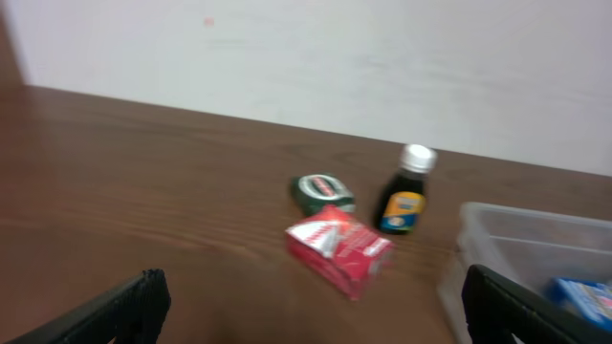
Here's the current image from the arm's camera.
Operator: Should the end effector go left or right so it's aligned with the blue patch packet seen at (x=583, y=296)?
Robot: right
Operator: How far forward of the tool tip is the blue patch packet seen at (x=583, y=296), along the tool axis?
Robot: about 14.2 cm
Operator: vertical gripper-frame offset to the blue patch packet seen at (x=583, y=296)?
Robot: 16.4 cm down
